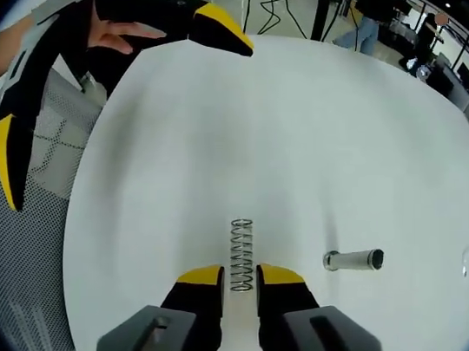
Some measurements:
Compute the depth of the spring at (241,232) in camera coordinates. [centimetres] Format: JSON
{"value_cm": 13.1}
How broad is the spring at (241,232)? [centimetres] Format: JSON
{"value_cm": 1.5}
